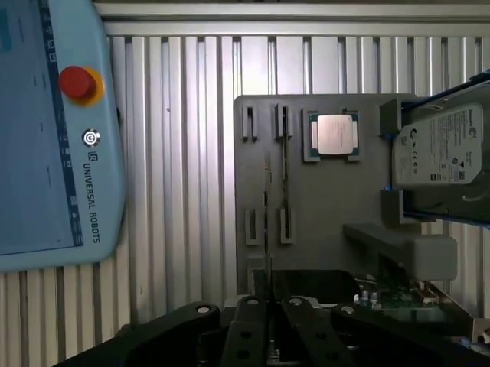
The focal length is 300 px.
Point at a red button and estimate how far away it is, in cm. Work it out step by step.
Pixel: (77, 84)
Edges: (66, 94), (88, 72)
Span in pixels = √((88 − 66)² + (94 − 72)²) = 31 px
Physical span ≈ 2.8 cm
Depth = focal length × physical span / span in pixels = 300 × 2.8 / 31 = 27.1 cm
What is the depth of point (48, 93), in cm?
29.1
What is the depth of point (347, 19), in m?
0.34
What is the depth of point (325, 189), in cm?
33.2
